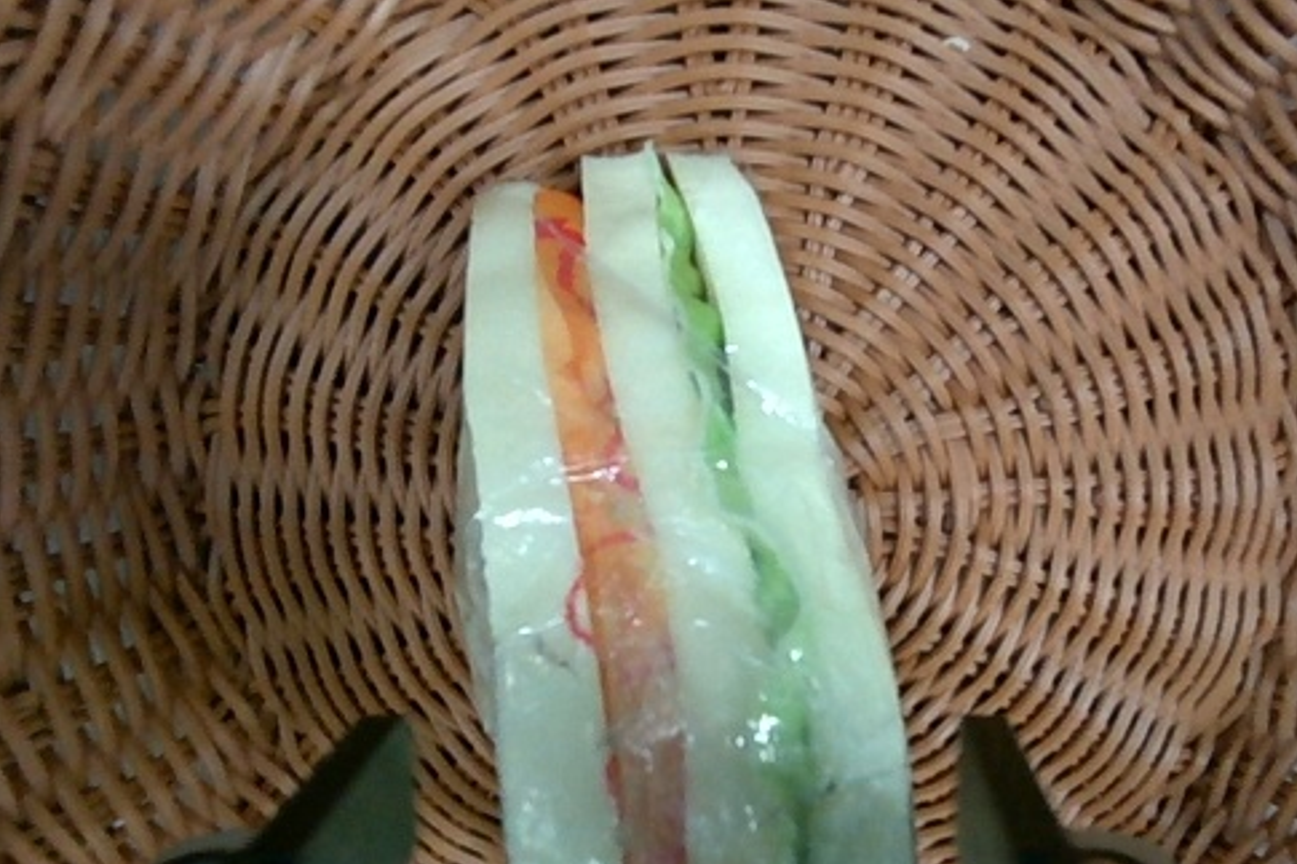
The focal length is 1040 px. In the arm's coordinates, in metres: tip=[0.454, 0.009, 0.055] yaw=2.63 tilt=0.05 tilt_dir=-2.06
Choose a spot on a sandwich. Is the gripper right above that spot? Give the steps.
Sandwich: pixel (669, 670)
Going straight down, the gripper lands at: (692, 744)
Gap right in the picture ≈ 0.000 m
Gap up in the picture ≈ 0.026 m
Picture right, in the arm's axes = (cos(yaw), sin(yaw)) = (cos(2.63), sin(2.63)) = (-0.872, 0.490)
Picture up, in the arm's axes = (-sin(yaw), cos(yaw)) = (-0.490, -0.872)
Move = gap right × picture right + gap up × picture up = 0.000 × (-0.872, 0.490) + 0.026 × (-0.490, -0.872) = (-0.013, -0.023) m
New position = tip + move = (0.454, 0.009) + (-0.013, -0.023) = (0.441, -0.014) m
Length of the move = √((-0.013)² + (-0.023)²) = 0.026 m
Lined up (within 0.02 m)? 0.026 ≥ 0.02, so no
